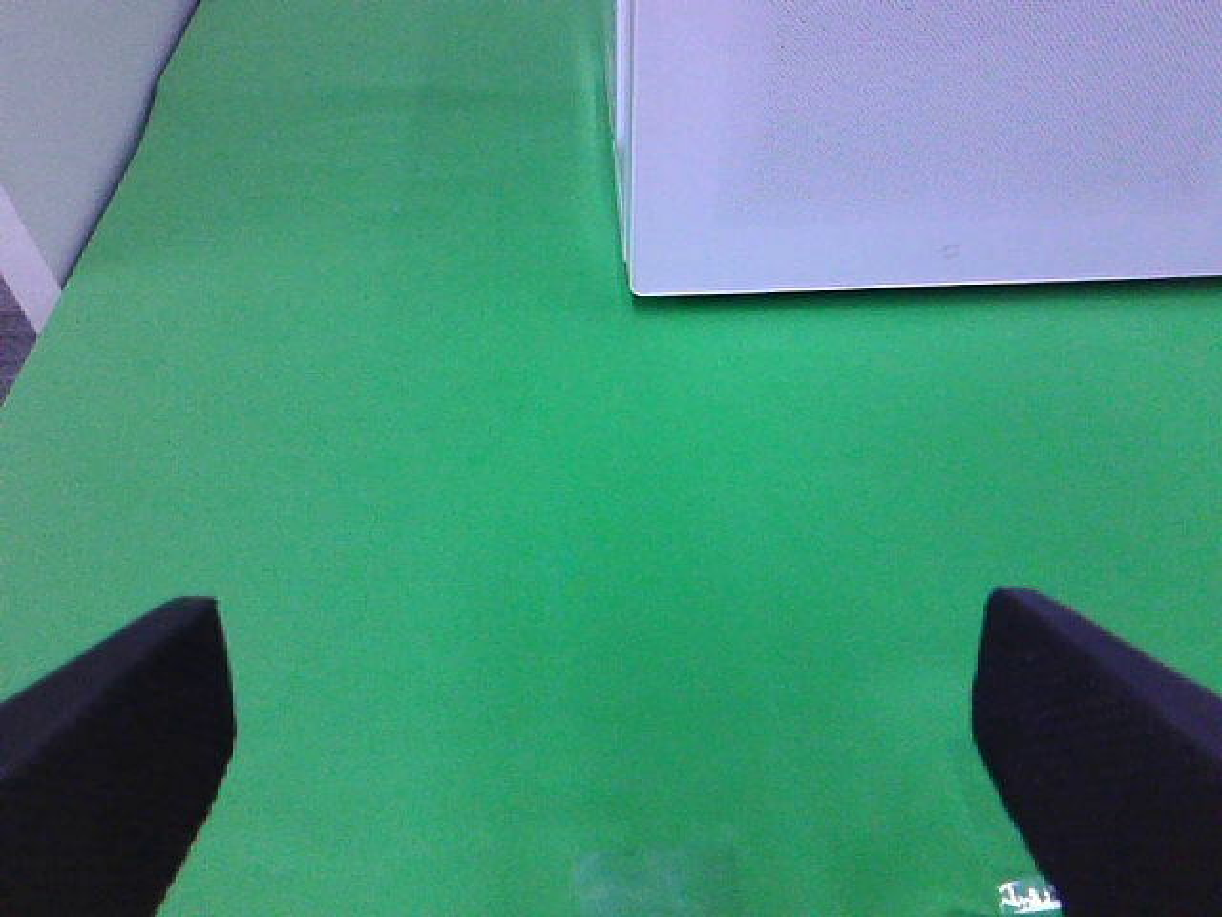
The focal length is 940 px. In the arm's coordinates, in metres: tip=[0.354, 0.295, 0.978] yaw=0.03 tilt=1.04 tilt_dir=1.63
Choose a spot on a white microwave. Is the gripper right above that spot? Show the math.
White microwave: pixel (919, 134)
Spot straight below the gripper: below the picture
Error right in the picture ~ 0.147 m
Error up in the picture ~ 0.345 m
Picture right, in the arm's axes = (cos(yaw), sin(yaw)) = (cos(0.03), sin(0.03)) = (1.000, 0.030)
Picture up, in the arm's axes = (-sin(yaw), cos(yaw)) = (-0.030, 1.000)
Move = error right * picture right + error up * picture up = 0.147 * (1.000, 0.030) + 0.345 * (-0.030, 1.000) = (0.137, 0.349) m
Goal = tip + move = (0.354, 0.295) + (0.137, 0.349) = (0.491, 0.644) m
Length of the move = sqrt(0.137**2 + 0.349**2) = 0.375 m
Lined up (within 0.02 m)? 0.375 >= 0.02, so no
